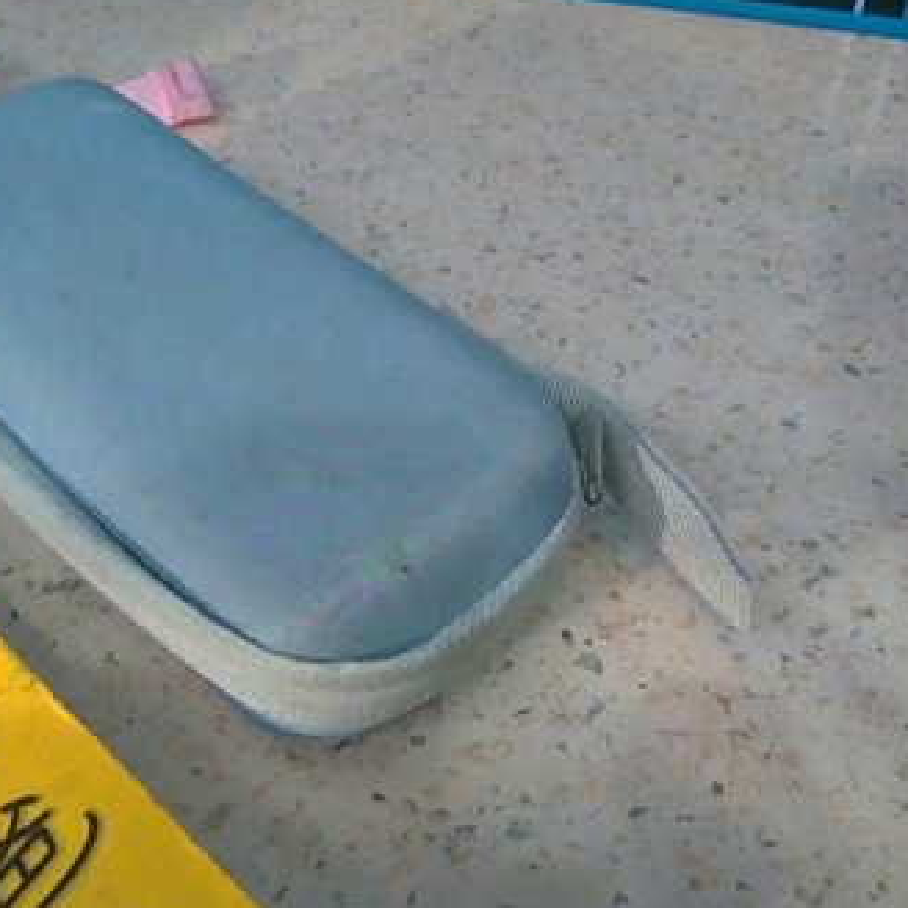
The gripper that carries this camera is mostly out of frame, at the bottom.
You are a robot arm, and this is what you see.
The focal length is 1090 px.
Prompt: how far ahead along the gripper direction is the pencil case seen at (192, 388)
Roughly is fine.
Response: 0.11 meters along the approach axis.

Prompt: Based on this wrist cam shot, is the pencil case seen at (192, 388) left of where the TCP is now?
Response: Yes

